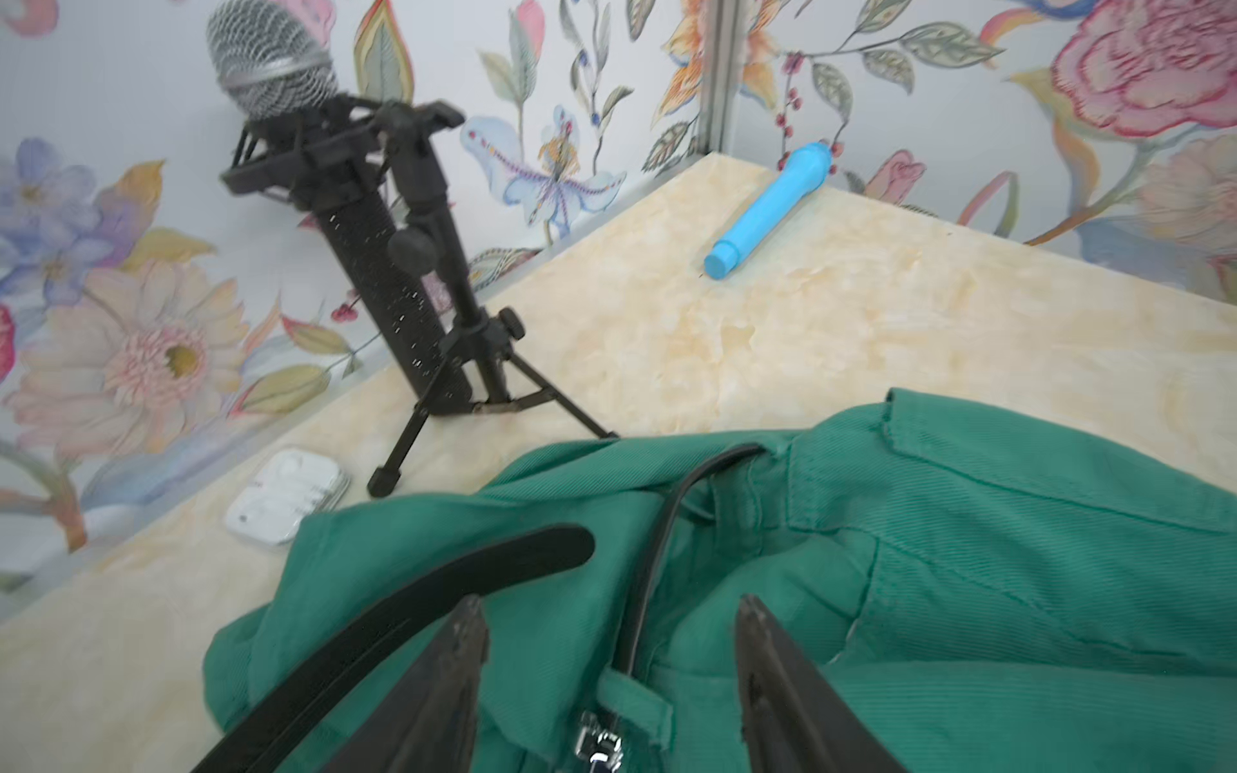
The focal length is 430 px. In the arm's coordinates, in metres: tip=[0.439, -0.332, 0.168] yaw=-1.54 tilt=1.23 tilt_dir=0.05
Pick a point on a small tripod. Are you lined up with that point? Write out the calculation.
Small tripod: at (446, 249)
Spot straight below the gripper: (627, 704)
Gap right in the picture ~ -0.082 m
Gap up in the picture ~ 0.163 m
Picture right, in the arm's axes = (cos(yaw), sin(yaw)) = (cos(-1.54), sin(-1.54)) = (0.031, -1.000)
Picture up, in the arm's axes = (-sin(yaw), cos(yaw)) = (1.000, 0.031)
Move = gap right * picture right + gap up * picture up = -0.082 * (0.031, -1.000) + 0.163 * (1.000, 0.031) = (0.160, 0.087) m
New position = tip + move = (0.439, -0.332) + (0.160, 0.087) = (0.599, -0.245) m
Distance to move = sqrt(0.160**2 + 0.087**2) = 0.182 m
Lined up (within 0.02 m)? 0.182 >= 0.02, so no
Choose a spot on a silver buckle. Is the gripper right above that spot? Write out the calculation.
Silver buckle: at (600, 742)
Spot straight below the gripper: (627, 704)
Gap right in the picture ~ -0.011 m
Gap up in the picture ~ -0.009 m
Picture right, in the arm's axes = (cos(yaw), sin(yaw)) = (cos(-1.54), sin(-1.54)) = (0.031, -1.000)
Picture up, in the arm's axes = (-sin(yaw), cos(yaw)) = (1.000, 0.031)
Move = gap right * picture right + gap up * picture up = -0.011 * (0.031, -1.000) + (-0.009) * (1.000, 0.031) = (-0.009, 0.011) m
New position = tip + move = (0.439, -0.332) + (-0.009, 0.011) = (0.430, -0.321) m
Distance to move = sqrt((-0.009)**2 + 0.011**2) = 0.014 m
Lined up (within 0.02 m)? 0.014 < 0.02, so yes
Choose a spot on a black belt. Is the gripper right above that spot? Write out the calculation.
Black belt: at (413, 603)
Spot straight below the gripper: (627, 704)
Gap right in the picture ~ -0.097 m
Gap up in the picture ~ 0.038 m
Picture right, in the arm's axes = (cos(yaw), sin(yaw)) = (cos(-1.54), sin(-1.54)) = (0.031, -1.000)
Picture up, in the arm's axes = (-sin(yaw), cos(yaw)) = (1.000, 0.031)
Move = gap right * picture right + gap up * picture up = -0.097 * (0.031, -1.000) + 0.038 * (1.000, 0.031) = (0.035, 0.098) m
New position = tip + move = (0.439, -0.332) + (0.035, 0.098) = (0.474, -0.234) m
Distance to move = sqrt(0.035**2 + 0.098**2) = 0.104 m
Lined up (within 0.02 m)? 0.104 >= 0.02, so no
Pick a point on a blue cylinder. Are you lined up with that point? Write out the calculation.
Blue cylinder: at (771, 207)
Spot straight below the gripper: (627, 704)
Gap right in the picture ~ 0.160 m
Gap up in the picture ~ 0.400 m
Picture right, in the arm's axes = (cos(yaw), sin(yaw)) = (cos(-1.54), sin(-1.54)) = (0.031, -1.000)
Picture up, in the arm's axes = (-sin(yaw), cos(yaw)) = (1.000, 0.031)
Move = gap right * picture right + gap up * picture up = 0.160 * (0.031, -1.000) + 0.400 * (1.000, 0.031) = (0.405, -0.148) m
New position = tip + move = (0.439, -0.332) + (0.405, -0.148) = (0.844, -0.480) m
Distance to move = sqrt(0.405**2 + (-0.148)**2) = 0.431 m
Lined up (within 0.02 m)? 0.431 >= 0.02, so no
